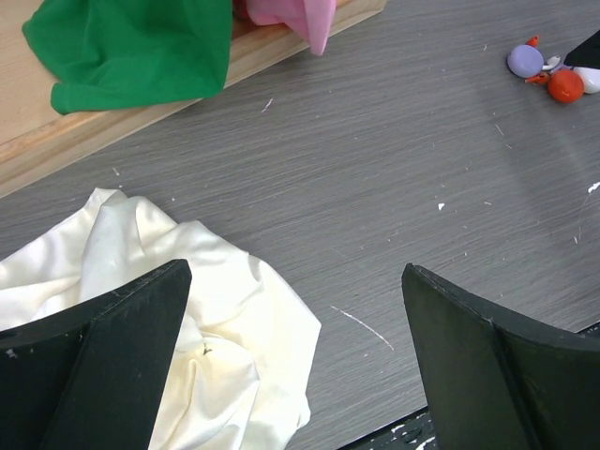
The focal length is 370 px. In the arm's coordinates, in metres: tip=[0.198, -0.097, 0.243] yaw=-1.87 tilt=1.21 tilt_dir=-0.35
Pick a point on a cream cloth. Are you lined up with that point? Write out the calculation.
Cream cloth: pixel (230, 300)
Spot straight below the gripper: (260, 313)
Error right in the image: about -0.027 m
Error up in the image: about 0.007 m
Image right, in the arm's axes = (cos(yaw), sin(yaw)) = (cos(-1.87), sin(-1.87)) = (-0.295, -0.956)
Image up, in the arm's axes = (-sin(yaw), cos(yaw)) = (0.956, -0.295)
Move = error right * image right + error up * image up = -0.027 * (-0.295, -0.956) + 0.007 * (0.956, -0.295) = (0.015, 0.024) m
Target = tip + move = (0.198, -0.097) + (0.015, 0.024) = (0.213, -0.073) m
Length of the move = sqrt(0.015^2 + 0.024^2) = 0.028 m
Lined up (within 0.02 m)? 0.028 >= 0.02, so no
